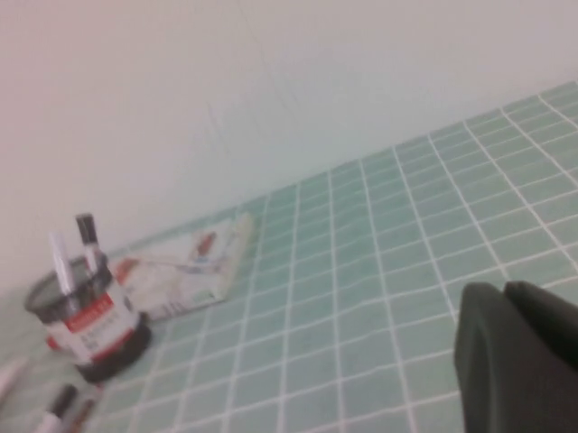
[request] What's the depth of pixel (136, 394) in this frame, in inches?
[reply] 20.0 inches
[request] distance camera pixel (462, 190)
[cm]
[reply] 57.4 centimeters
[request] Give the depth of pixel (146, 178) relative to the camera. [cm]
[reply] 84.2 centimeters
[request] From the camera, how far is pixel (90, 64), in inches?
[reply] 30.2 inches
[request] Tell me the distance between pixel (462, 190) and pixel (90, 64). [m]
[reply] 0.529 meters
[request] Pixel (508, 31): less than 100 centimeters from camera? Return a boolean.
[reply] true
